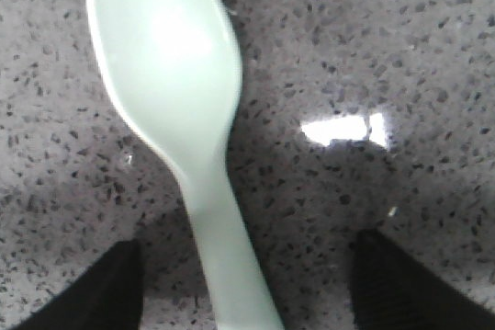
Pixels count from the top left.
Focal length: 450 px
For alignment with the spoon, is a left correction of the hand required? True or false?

True.

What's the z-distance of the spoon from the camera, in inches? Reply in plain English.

It's 3.9 inches away.

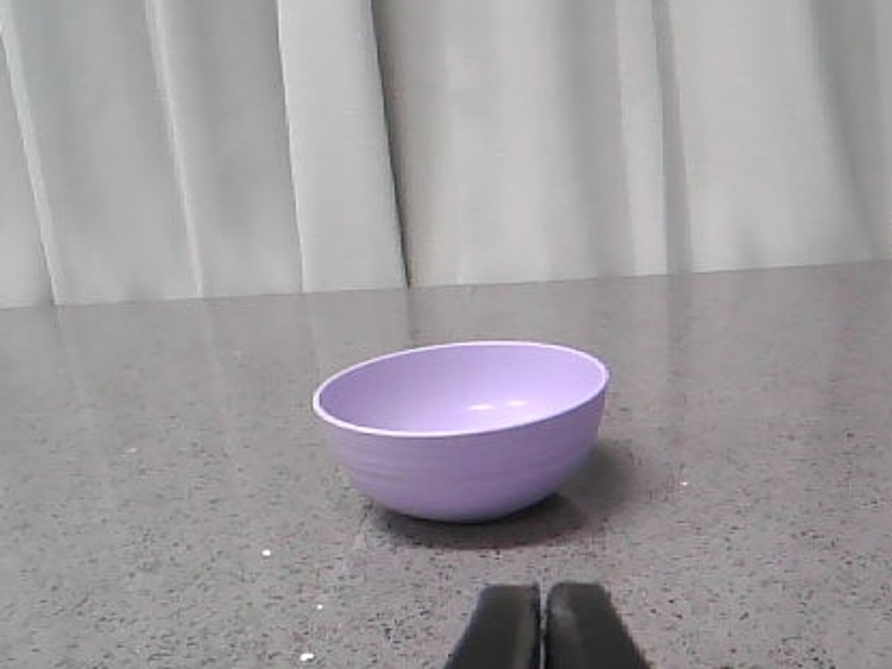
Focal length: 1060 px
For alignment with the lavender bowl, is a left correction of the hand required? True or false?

True.

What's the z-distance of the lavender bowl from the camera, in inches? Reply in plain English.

It's 20.9 inches away.

